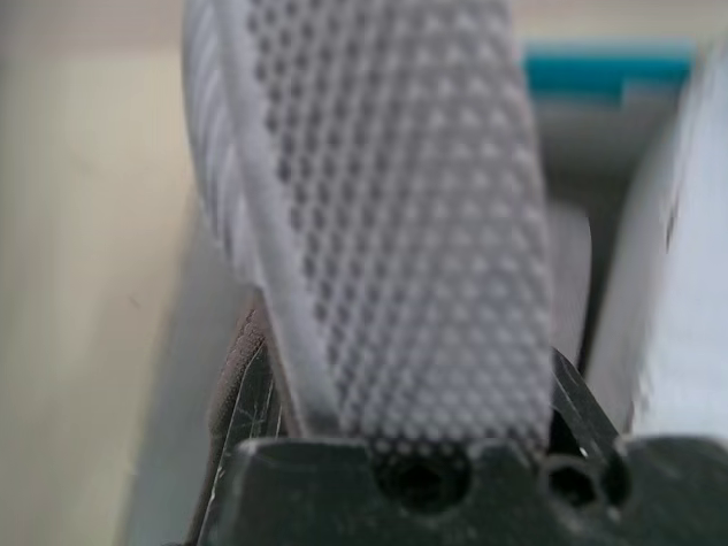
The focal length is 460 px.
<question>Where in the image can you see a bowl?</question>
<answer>No bowl in this image</answer>
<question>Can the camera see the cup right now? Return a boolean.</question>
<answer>False</answer>
